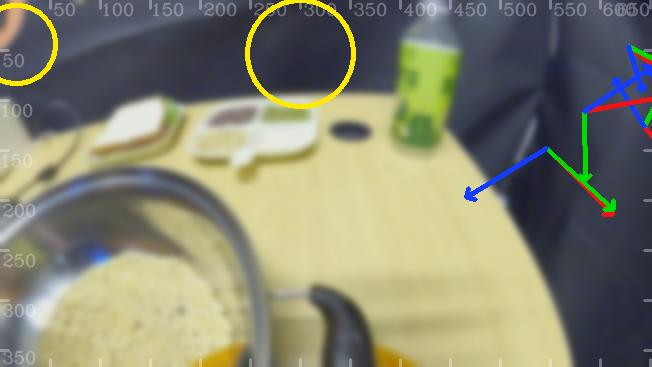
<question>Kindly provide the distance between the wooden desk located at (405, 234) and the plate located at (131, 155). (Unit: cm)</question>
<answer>Approx. 35.2 cm.</answer>
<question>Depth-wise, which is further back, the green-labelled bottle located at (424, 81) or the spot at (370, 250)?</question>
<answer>The green-labelled bottle located at (424, 81).</answer>
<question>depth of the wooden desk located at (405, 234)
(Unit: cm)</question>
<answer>Approx. 24.6 cm.</answer>
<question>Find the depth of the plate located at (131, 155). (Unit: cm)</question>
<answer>Approx. 33.5 cm.</answer>
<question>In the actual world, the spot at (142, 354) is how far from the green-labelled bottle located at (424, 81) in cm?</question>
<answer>Approx. 35.5 cm.</answer>
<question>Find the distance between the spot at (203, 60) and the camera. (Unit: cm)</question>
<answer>Approx. 53.5 cm.</answer>
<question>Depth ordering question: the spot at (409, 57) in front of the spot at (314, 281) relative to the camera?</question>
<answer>No.</answer>
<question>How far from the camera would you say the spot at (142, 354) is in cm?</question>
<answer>Approx. 13.3 cm.</answer>
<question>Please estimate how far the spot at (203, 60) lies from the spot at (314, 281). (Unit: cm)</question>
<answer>Approx. 55.7 cm.</answer>
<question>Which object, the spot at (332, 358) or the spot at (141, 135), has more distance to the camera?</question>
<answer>The spot at (141, 135).</answer>
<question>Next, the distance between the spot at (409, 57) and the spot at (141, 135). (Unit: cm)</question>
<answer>Approx. 33.8 cm.</answer>
